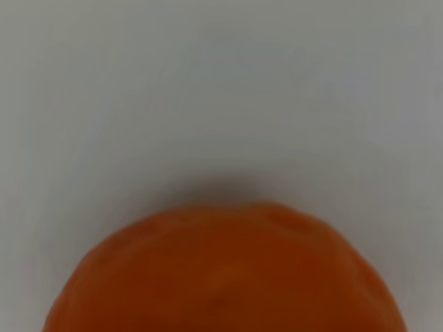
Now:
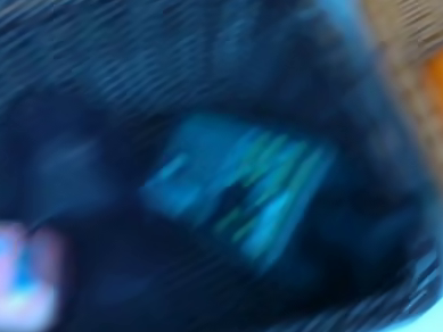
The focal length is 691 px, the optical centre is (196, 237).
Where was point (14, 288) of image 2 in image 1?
out of view
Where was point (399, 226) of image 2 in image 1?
out of view
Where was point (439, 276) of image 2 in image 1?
out of view
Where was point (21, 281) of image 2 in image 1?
out of view
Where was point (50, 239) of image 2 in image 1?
out of view
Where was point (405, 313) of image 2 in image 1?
out of view
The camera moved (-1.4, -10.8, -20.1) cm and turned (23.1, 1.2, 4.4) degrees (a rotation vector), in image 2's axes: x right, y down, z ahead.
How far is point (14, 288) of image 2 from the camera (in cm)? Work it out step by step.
Match in image 1: out of view, so can't triangulate
Depth ≈ 34.0 cm
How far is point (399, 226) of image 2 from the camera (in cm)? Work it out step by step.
Match in image 1: out of view, so can't triangulate
Depth ≈ 30.4 cm
